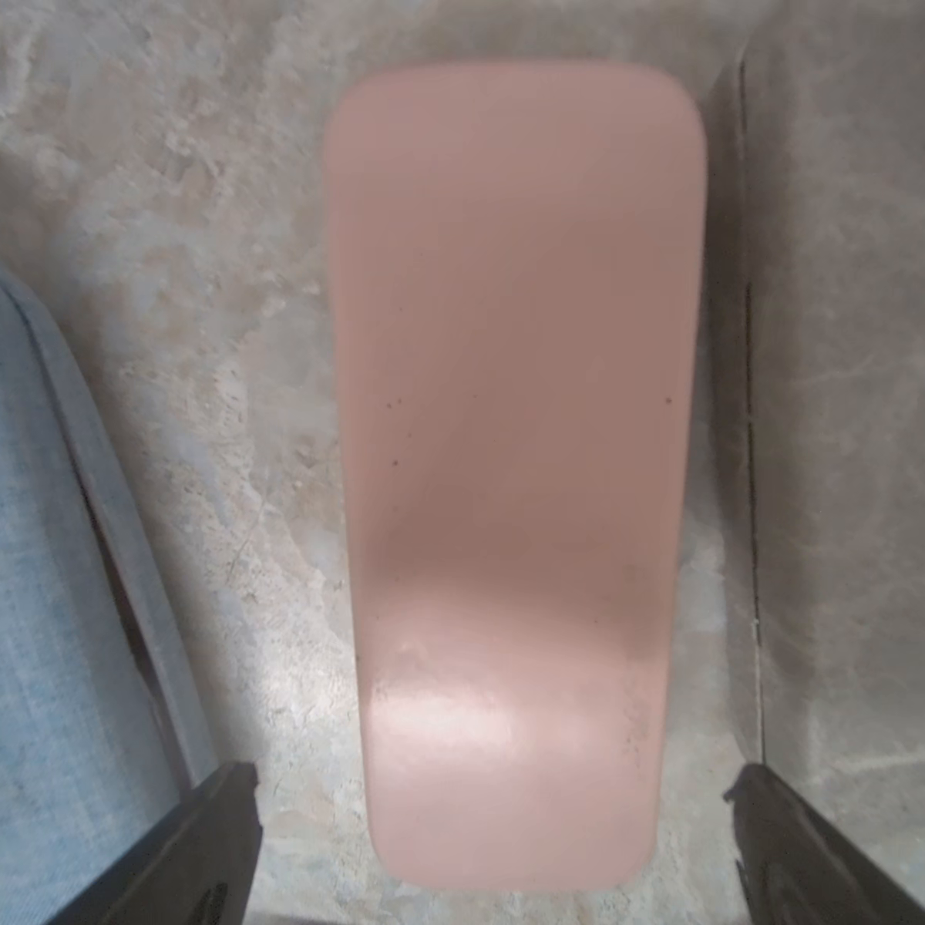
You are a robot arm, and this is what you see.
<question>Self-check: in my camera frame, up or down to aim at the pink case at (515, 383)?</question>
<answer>Up.</answer>
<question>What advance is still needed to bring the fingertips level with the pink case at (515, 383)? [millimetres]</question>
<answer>About 34 mm.</answer>
